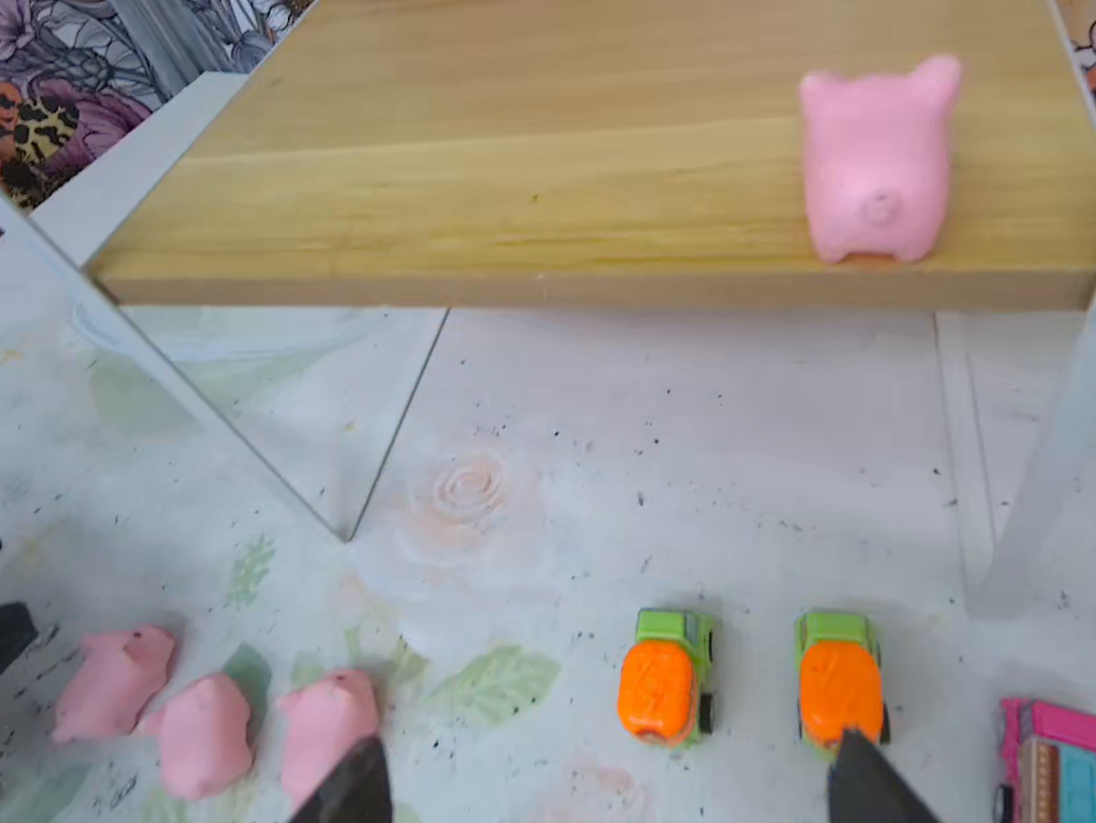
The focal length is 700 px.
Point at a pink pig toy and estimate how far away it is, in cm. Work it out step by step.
Pixel: (878, 123)
Opposite edges: (879, 75), (889, 254)
Size in pixels = sqrt((889 - 879)^2 + (254 - 75)^2) = 179 px
Actual size ≈ 3.8 cm
Depth = focal length * actual size / size in pixels = 700 * 3.8 / 179 = 14.9 cm
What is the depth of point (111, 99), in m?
0.70
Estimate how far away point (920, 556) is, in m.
0.28
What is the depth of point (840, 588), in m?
0.28
